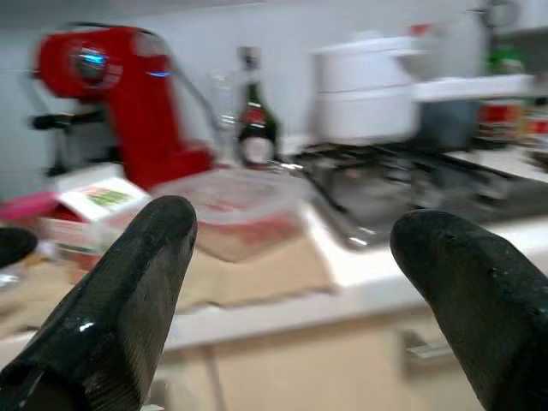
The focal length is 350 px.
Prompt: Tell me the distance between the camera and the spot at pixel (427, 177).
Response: 46.1 centimeters

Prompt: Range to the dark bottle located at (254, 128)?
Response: 66.7 centimeters

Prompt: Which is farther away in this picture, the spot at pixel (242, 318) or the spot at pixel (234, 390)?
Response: the spot at pixel (234, 390)

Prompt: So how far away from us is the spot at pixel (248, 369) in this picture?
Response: 32.0 centimeters

